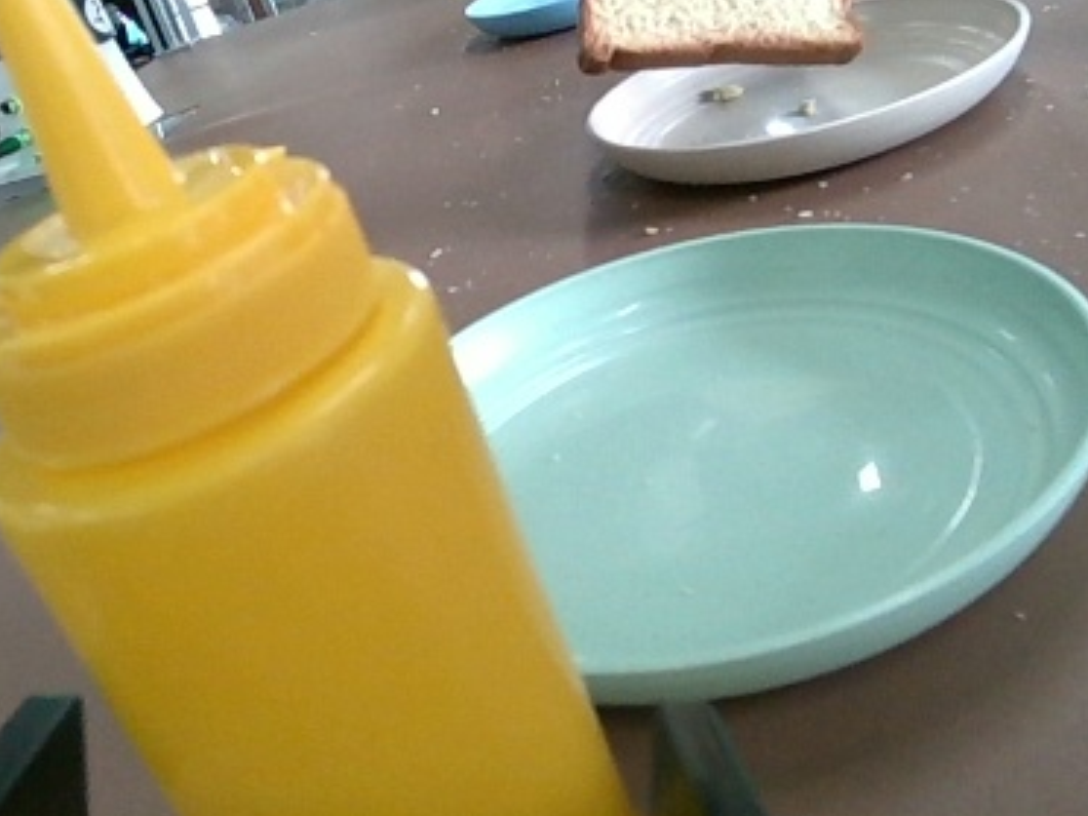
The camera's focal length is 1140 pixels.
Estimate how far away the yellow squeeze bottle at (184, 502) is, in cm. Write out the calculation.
Physical span ≈ 4.3 cm
Endpoints: (21, 566), (463, 395)
Span in pixels = √((463 - 21)² + (566 - 395)²) = 474 px
Depth = focal length · physical span / span in pixels = 1140 · 4.3 / 474 = 10.3 cm
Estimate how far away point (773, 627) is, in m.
0.237
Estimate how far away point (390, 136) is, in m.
0.777
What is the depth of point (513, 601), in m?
0.111
